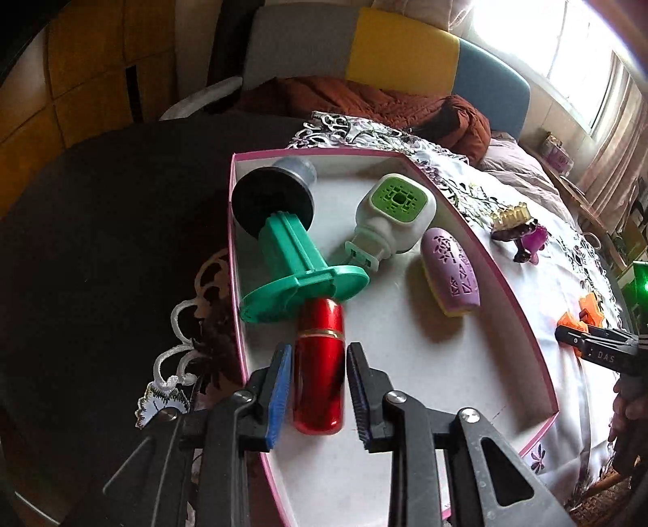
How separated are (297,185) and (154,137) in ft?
1.15

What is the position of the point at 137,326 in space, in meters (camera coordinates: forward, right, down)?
(0.136, -0.124, 0.030)

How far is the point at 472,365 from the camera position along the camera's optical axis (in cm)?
14.6

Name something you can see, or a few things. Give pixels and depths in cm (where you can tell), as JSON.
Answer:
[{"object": "purple oval case", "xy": [450, 276], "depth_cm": 15.7}, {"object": "small brown stand", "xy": [514, 227], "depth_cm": 20.3}, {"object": "flowered cloth", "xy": [539, 292]}, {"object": "pink box", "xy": [523, 320], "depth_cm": 13.9}, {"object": "red tube", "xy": [320, 365], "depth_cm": 10.9}, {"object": "black disc", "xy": [271, 199], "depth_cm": 15.3}]

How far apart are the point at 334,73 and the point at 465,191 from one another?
2.294 ft

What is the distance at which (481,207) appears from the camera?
0.909ft

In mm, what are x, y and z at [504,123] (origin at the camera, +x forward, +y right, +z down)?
(628, 743, -638)

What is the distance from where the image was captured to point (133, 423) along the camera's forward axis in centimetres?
10.1

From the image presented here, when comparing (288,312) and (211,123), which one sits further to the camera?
(211,123)

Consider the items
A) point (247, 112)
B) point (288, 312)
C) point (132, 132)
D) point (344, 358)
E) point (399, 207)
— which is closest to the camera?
point (344, 358)

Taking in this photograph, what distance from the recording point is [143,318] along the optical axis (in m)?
0.14

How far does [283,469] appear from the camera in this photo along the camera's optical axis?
102 millimetres

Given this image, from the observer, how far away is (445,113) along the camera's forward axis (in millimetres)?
506

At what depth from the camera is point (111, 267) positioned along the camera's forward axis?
0.516 feet

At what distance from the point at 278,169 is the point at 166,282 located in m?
0.11

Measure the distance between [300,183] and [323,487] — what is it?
0.18 m

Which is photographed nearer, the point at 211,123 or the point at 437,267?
the point at 437,267

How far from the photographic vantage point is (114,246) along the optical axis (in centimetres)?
16.9
